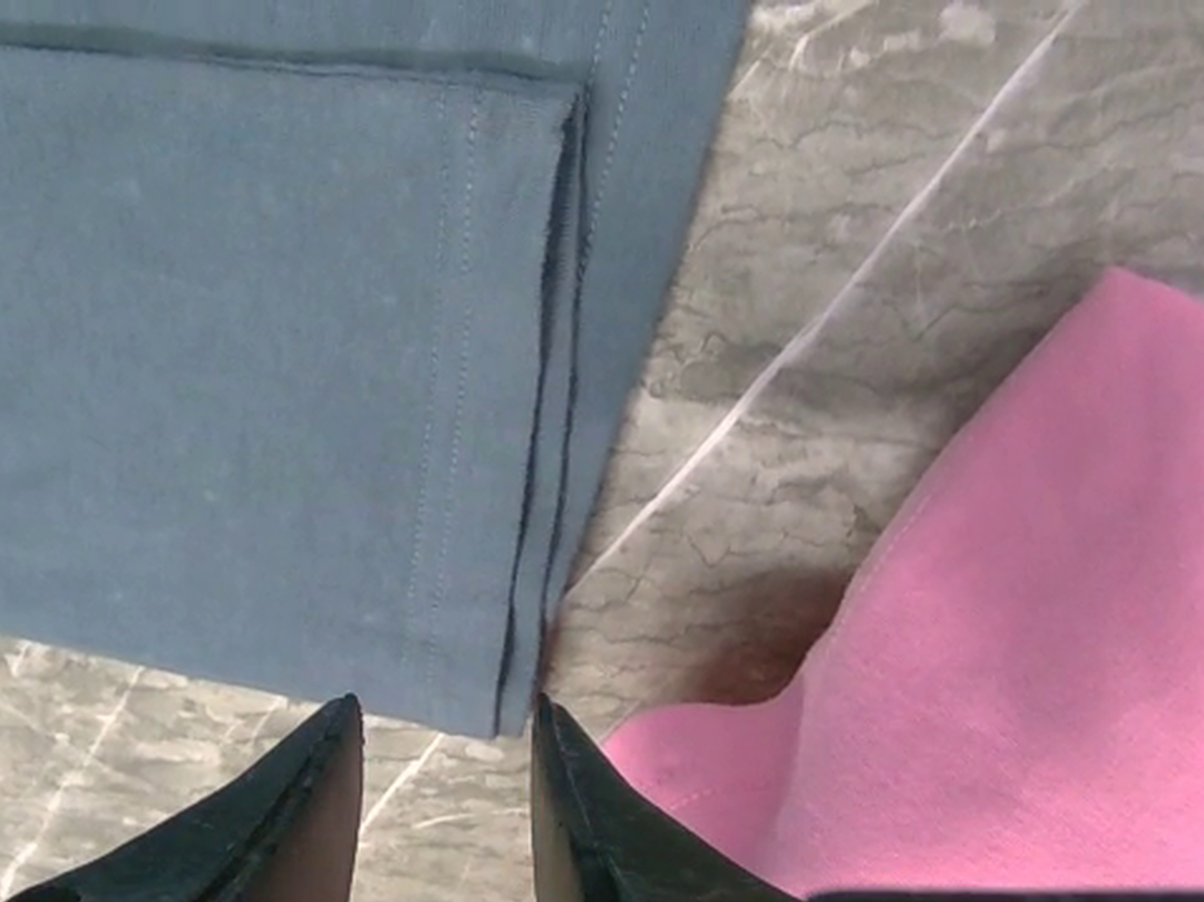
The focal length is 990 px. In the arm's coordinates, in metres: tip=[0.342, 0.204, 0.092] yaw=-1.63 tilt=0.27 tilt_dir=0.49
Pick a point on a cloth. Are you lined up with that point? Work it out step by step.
Cloth: pixel (1021, 711)
Spot straight below the gripper: (509, 470)
Offset right in the picture ≈ 0.089 m
Offset up in the picture ≈ -0.003 m
Picture right, in the arm's axes = (cos(yaw), sin(yaw)) = (cos(-1.63), sin(-1.63)) = (-0.059, -0.998)
Picture up, in the arm's axes = (-sin(yaw), cos(yaw)) = (0.998, -0.059)
Move = offset right × picture right + offset up × picture up = 0.089 × (-0.059, -0.998) + (-0.003) × (0.998, -0.059) = (-0.008, -0.089) m
Target = tip + move = (0.342, 0.204) + (-0.008, -0.089) = (0.334, 0.115) m
Distance to move = √((-0.008)² + (-0.089)²) = 0.089 m
Lined up (within 0.02 m)? 0.089 ≥ 0.02, so no
